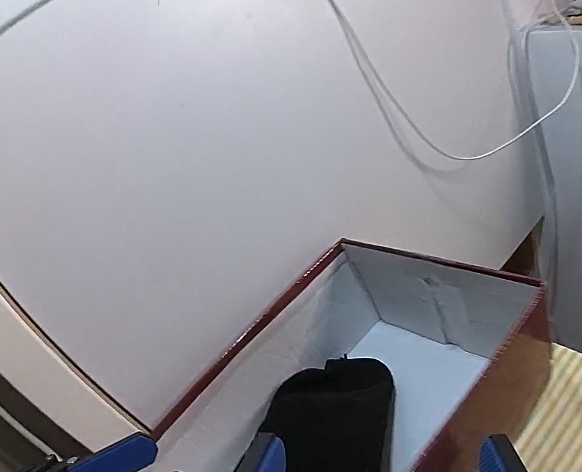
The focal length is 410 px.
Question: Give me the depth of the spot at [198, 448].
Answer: The camera is 29 centimetres from the spot at [198, 448].

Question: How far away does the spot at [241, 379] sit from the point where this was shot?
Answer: About 31 centimetres.

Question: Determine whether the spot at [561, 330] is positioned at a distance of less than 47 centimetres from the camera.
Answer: no

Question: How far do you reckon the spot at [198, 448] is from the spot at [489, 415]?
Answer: My estimate is 23 centimetres.

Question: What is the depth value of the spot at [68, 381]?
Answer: Roughly 24 centimetres from the viewpoint.

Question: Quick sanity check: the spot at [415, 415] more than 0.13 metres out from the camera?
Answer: yes

